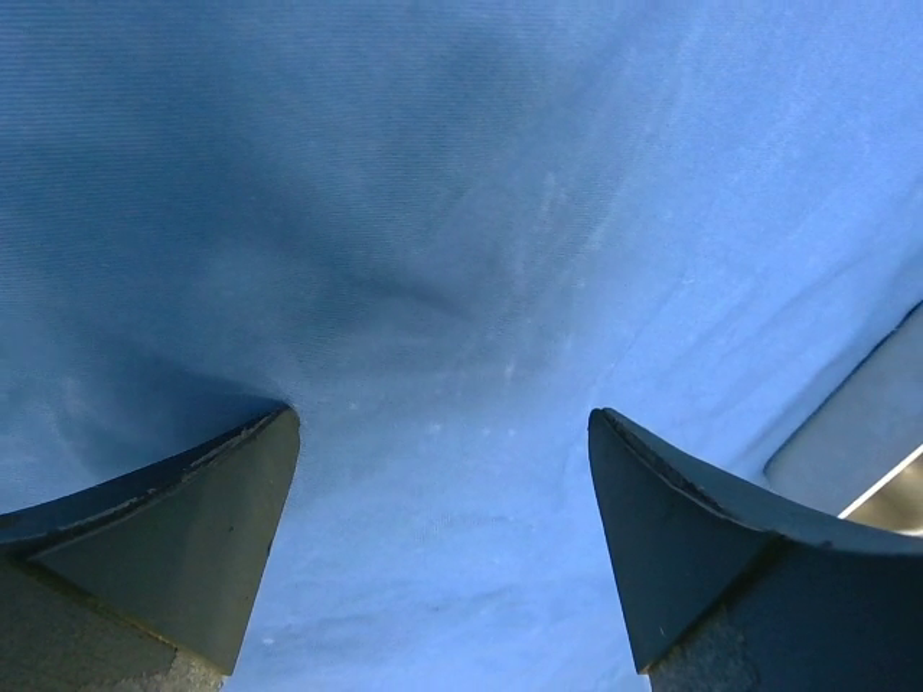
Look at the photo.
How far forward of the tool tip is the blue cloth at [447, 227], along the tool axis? approximately 21 millimetres
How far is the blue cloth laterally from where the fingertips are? right: 3 millimetres
